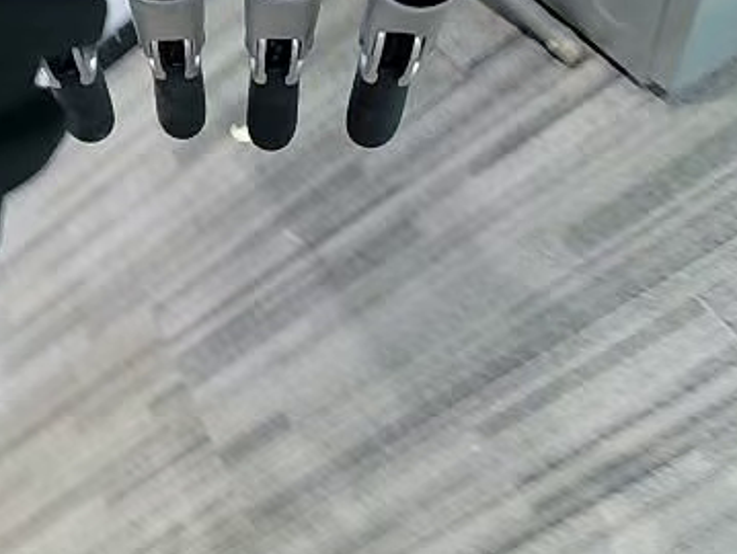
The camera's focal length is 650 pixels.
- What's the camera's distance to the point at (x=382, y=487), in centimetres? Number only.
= 60.6
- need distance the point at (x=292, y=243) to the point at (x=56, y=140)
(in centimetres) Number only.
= 63.6
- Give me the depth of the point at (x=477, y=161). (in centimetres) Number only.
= 68.3
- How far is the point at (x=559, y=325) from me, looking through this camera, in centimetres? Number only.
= 61.6
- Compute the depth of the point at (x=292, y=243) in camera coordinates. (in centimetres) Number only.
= 70.8
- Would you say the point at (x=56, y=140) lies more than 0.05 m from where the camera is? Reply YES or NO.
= YES.
